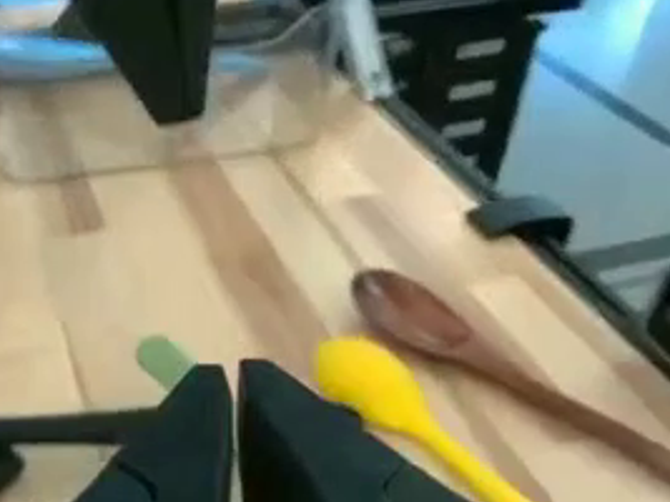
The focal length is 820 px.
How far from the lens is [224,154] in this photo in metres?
0.565

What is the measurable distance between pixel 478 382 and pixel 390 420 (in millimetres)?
56

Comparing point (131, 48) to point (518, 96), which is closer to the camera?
point (131, 48)

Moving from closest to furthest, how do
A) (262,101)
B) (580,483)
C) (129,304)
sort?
(580,483) < (129,304) < (262,101)

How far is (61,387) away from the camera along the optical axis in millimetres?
379

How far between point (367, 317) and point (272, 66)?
19.0 cm

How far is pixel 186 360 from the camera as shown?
0.404 metres

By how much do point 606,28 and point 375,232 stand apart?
284.5cm

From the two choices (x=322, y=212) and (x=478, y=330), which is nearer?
(x=478, y=330)

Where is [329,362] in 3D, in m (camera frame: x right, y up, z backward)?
(-0.004, -0.055, -0.409)

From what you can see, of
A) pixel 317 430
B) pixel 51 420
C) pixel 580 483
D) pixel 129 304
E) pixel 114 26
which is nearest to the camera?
pixel 317 430

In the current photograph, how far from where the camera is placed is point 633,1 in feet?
10.943

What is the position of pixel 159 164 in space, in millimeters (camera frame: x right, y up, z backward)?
(-122, 60, -550)

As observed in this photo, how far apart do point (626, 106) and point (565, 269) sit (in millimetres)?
2277

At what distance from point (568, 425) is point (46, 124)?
349 millimetres

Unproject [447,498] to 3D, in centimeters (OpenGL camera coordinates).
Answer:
(0.9, -2.1, -7.1)

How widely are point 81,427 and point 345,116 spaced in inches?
14.14

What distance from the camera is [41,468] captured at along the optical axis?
34.1cm

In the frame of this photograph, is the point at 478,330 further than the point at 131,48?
Yes

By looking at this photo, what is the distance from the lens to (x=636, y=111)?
102.11 inches

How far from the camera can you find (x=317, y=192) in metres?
0.541

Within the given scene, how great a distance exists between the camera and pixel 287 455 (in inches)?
3.08

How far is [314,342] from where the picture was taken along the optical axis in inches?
16.83
